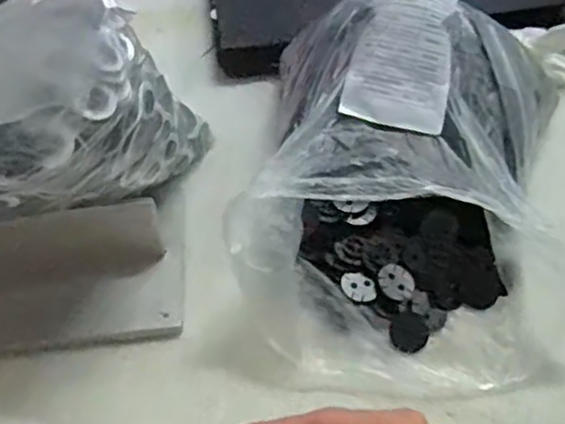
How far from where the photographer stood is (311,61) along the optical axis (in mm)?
522

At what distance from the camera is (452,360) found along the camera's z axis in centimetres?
44.4

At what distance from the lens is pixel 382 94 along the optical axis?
0.47 m

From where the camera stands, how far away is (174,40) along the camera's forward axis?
2.369ft

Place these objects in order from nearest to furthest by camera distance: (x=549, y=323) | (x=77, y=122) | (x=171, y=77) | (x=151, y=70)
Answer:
(x=77, y=122) → (x=549, y=323) → (x=151, y=70) → (x=171, y=77)

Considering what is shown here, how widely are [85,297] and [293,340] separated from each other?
150mm

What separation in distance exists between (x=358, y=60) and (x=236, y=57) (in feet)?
0.77

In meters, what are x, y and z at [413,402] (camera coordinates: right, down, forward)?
(0.082, 0.118, 0.424)

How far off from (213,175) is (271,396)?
0.21 m

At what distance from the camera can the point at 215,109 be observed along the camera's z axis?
648 millimetres

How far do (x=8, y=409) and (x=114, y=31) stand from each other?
0.24 metres

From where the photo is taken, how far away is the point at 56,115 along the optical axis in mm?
355

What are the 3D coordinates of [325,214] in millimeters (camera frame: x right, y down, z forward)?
(31, 1, 487)

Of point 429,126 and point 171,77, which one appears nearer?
point 429,126

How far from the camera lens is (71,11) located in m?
0.36

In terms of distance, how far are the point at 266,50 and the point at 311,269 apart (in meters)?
0.28

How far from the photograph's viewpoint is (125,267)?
19.54 inches

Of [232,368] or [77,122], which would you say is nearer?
[77,122]

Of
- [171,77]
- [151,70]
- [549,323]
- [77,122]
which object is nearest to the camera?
[77,122]

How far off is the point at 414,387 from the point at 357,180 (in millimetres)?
134

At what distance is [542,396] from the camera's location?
1.367ft

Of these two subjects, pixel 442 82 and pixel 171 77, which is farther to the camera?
pixel 171 77

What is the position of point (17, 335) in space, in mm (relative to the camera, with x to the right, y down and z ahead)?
(-178, 83, 473)
